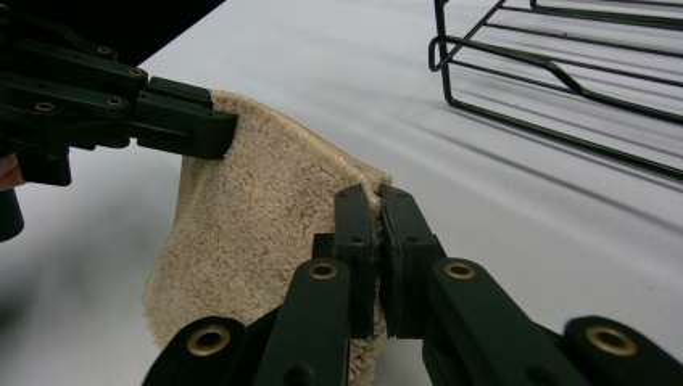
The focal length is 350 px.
Q1. what is distance of the towel at column 258, row 217 to the camera
Answer in m. Round it. Tell me briefly.
A1. The depth is 0.15 m.

Q2. Note to self: check how much farther the surface at column 340, row 135 is from the camera than the surface at column 447, row 151. Answer in m. Round it. Tell me briefly.
A2. Close to 0.03 m.

Q3. how much further back is the surface at column 203, row 197 compared to the surface at column 424, row 240
Answer in m. Round it. Tell me briefly.
A3. Close to 0.10 m.

Q4. Tell me which of the surface at column 571, row 129 and the surface at column 390, row 20 sits nearer to the lens. Tell me briefly.
A4. The surface at column 571, row 129 is closer.

Q5. Quick one: depth of the surface at column 327, row 94 (m)? Round it. Tell me briefly.
A5. Its depth is about 0.26 m.

Q6. Estimate, in the real 3D scene, the distance from the surface at column 390, row 20 to the towel at column 258, row 217. Answer in m. Round it. Tell me briefly.
A6. Straight line: 0.23 m.

Q7. How far does the surface at column 203, row 197 sit from the surface at column 340, row 135 (m)? Round it. Tell me briefly.
A7. I get 0.10 m.

